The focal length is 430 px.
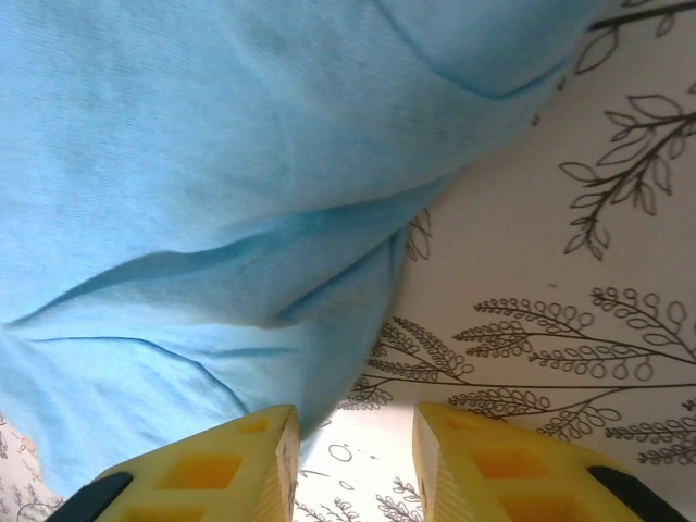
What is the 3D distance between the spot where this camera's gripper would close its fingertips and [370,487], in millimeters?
27

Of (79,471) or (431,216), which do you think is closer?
(431,216)

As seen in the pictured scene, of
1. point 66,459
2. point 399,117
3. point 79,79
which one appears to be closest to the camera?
point 399,117

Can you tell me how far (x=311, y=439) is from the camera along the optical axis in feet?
0.36

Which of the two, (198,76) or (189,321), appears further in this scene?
(189,321)

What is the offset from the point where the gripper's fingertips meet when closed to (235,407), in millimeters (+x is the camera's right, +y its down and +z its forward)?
(-31, 2, 16)

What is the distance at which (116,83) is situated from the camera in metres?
0.08

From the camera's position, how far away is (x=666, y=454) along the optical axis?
0.231ft

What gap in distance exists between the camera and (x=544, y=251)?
0.07m

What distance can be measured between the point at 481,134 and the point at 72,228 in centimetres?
9.8

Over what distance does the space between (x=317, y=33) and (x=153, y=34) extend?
0.03m

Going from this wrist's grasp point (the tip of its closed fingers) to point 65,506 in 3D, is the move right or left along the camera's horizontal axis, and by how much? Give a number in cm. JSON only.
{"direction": "left", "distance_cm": 3.9}

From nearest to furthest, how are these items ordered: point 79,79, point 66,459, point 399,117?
point 399,117
point 79,79
point 66,459

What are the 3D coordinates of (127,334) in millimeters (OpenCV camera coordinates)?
(-61, 20, 115)

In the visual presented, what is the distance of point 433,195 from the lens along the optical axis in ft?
0.23

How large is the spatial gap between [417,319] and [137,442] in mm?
117

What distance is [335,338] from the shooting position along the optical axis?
8.7 centimetres

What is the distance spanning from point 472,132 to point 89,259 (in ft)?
0.32

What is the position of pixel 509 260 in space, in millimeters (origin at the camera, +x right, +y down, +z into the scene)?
(26, 0, 68)

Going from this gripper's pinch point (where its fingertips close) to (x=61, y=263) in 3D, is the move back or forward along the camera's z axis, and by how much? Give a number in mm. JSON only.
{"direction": "forward", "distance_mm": 18}

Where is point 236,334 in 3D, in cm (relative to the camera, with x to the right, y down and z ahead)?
(-2.6, 1.7, 9.7)

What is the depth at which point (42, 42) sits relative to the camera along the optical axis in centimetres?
8.2

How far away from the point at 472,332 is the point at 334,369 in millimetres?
31

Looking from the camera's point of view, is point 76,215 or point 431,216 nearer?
point 431,216

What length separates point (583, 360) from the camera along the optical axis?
0.230ft

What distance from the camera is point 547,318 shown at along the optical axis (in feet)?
0.23

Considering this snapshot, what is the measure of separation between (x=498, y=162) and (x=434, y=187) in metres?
0.01
